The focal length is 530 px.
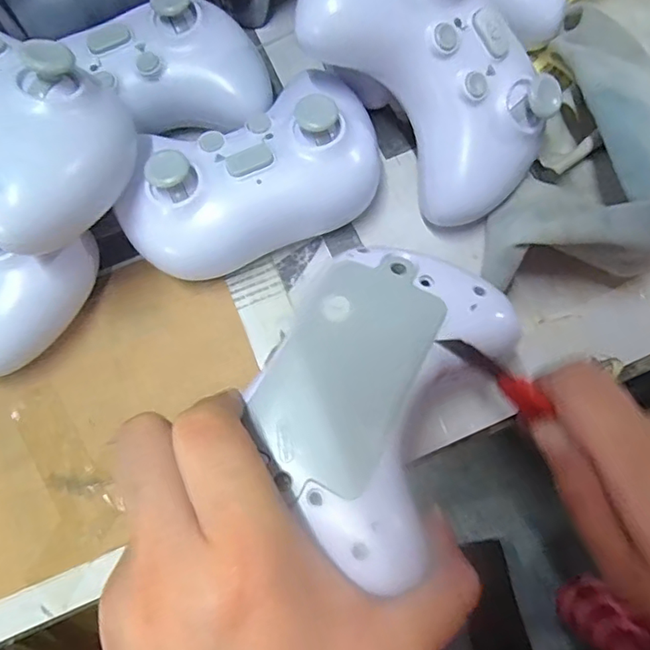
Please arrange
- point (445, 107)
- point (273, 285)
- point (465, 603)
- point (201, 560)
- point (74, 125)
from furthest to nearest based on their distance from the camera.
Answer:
point (273, 285) → point (445, 107) → point (74, 125) → point (465, 603) → point (201, 560)

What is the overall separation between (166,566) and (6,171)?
0.129 m

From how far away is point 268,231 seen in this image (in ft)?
0.719

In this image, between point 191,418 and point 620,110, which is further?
point 620,110

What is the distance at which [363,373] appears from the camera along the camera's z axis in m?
0.165

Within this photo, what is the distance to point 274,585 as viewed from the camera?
0.406 ft

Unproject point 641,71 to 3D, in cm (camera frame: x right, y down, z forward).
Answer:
(13.1, -10.5, 22.1)

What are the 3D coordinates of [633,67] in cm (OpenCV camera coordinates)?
(12.7, -10.6, 21.9)

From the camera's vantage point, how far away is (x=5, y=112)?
0.545 ft

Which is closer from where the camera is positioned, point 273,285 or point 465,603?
point 465,603

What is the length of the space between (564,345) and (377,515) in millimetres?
117

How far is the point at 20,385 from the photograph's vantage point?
224mm

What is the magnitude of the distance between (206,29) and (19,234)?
0.123 metres

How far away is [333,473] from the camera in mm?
152

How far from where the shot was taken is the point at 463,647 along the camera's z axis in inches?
12.33

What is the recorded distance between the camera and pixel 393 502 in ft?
0.502

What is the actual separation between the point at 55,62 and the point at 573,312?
0.693 feet

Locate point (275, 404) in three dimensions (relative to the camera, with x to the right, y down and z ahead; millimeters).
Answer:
(-15, 24, 159)

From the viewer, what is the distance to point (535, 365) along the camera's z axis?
0.713 ft

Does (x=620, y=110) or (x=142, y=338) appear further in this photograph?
(x=142, y=338)

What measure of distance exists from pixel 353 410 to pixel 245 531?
5.1 cm

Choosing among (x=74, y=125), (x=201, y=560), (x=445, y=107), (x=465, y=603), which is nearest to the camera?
(x=201, y=560)

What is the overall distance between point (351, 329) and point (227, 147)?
9.3cm
